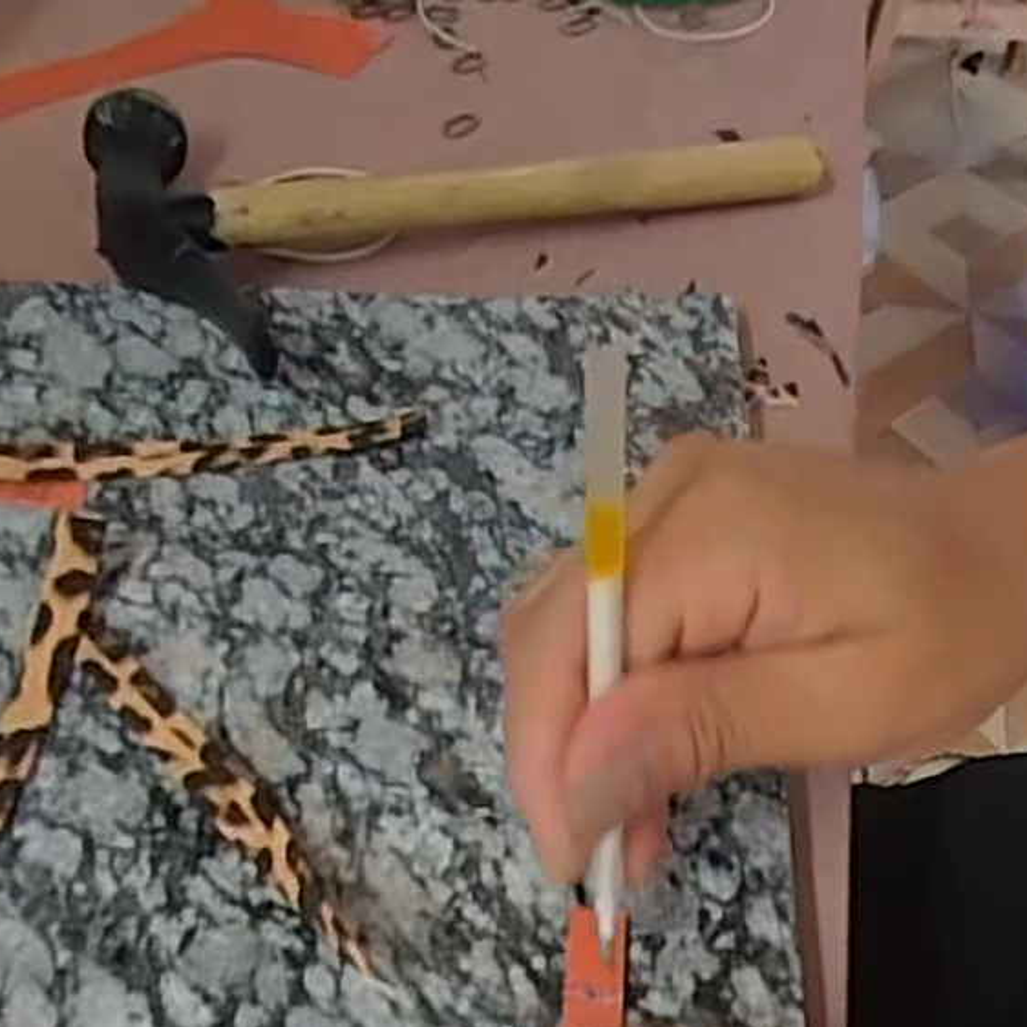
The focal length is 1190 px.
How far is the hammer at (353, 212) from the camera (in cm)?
40.1
